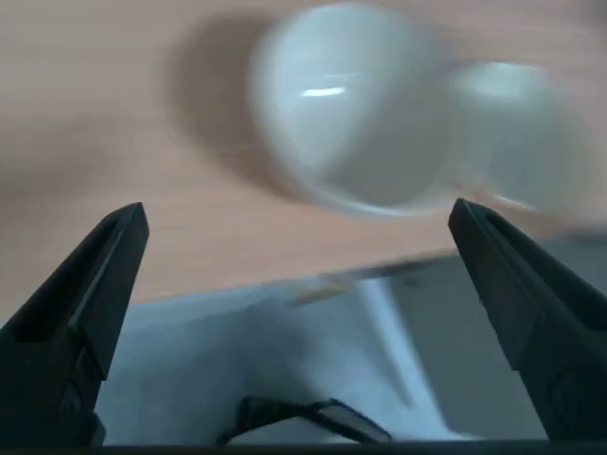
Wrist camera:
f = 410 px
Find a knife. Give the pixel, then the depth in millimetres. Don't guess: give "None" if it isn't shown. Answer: None
Point to a deep bowl. Don't guess: give "None" if it isn't shown. Answer: (355, 128)
